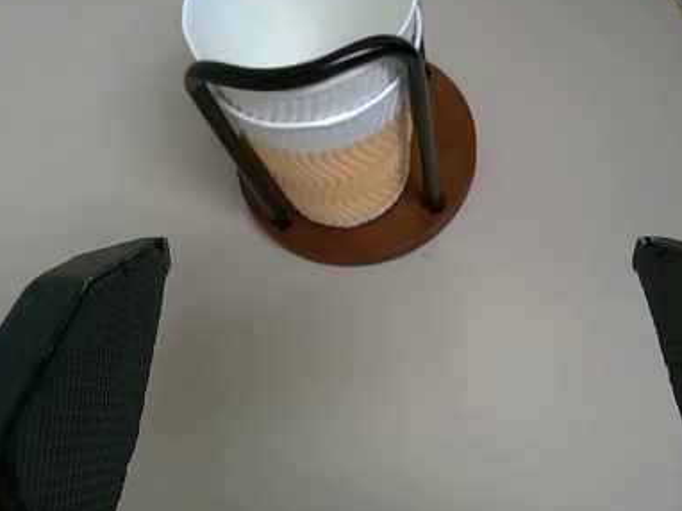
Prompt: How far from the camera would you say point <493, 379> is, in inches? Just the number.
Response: 10.6

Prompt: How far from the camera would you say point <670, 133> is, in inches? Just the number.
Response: 11.5

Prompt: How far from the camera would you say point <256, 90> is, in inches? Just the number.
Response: 7.3

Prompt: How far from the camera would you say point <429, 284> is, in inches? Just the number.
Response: 11.1

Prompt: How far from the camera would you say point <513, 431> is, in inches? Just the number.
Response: 10.3

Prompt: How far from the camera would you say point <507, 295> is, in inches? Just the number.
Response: 10.9

